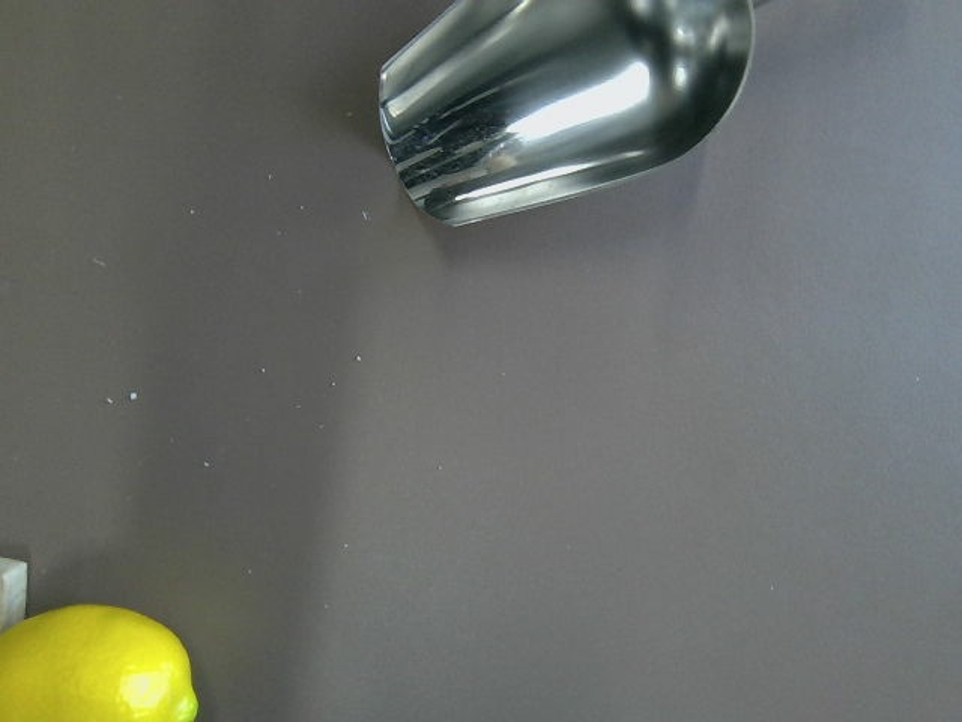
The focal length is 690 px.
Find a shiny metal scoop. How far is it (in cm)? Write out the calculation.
Pixel: (522, 104)
Opposite edges: (381, 112), (726, 112)
Size in the image = 726 - 381 = 345 px
True size: about 13.6 cm
Depth = focal length * true size / size in the image = 690 * 13.6 / 345 = 27.2 cm
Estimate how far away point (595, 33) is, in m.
0.270
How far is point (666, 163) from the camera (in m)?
0.276
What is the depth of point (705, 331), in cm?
31.2
